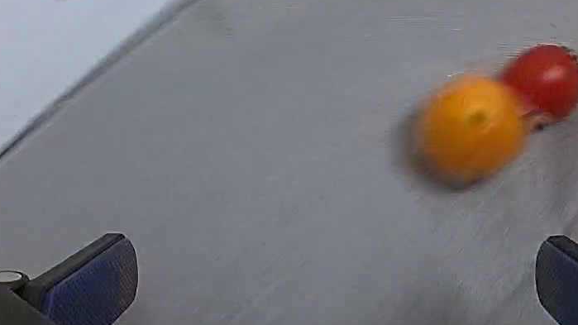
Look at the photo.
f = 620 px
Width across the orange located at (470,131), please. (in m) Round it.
0.04 m
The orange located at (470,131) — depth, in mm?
201 mm
